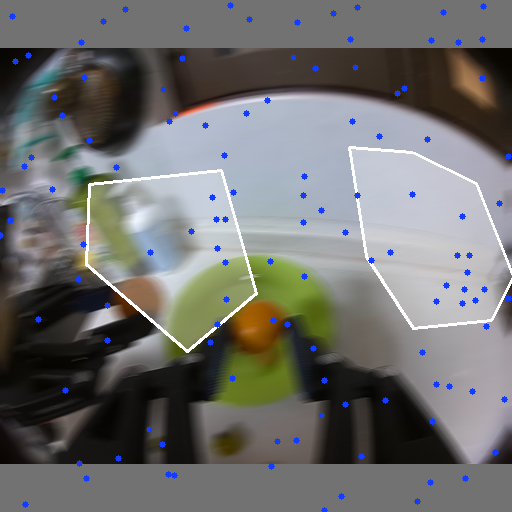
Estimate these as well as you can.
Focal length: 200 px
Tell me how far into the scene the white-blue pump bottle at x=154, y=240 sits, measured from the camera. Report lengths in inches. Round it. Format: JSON {"answer_in": 11}
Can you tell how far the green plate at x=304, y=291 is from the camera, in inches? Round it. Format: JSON {"answer_in": 10}
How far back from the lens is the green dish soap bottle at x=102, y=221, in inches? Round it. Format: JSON {"answer_in": 9}
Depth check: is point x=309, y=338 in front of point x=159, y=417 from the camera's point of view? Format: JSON {"answer": true}
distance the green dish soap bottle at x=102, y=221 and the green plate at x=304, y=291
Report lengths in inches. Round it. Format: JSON {"answer_in": 13}
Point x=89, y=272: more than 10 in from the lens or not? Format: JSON {"answer": true}
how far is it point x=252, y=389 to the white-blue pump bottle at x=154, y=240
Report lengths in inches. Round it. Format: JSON {"answer_in": 10}
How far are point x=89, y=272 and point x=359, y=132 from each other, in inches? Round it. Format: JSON {"answer_in": 28}
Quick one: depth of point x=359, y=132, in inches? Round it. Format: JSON {"answer_in": 7}
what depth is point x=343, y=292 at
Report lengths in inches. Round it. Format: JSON {"answer_in": 11}
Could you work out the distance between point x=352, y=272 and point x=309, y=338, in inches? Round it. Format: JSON {"answer_in": 9}
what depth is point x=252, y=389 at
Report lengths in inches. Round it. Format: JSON {"answer_in": 7}
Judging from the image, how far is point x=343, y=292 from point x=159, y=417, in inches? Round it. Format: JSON {"answer_in": 12}
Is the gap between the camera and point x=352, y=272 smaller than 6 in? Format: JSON {"answer": false}
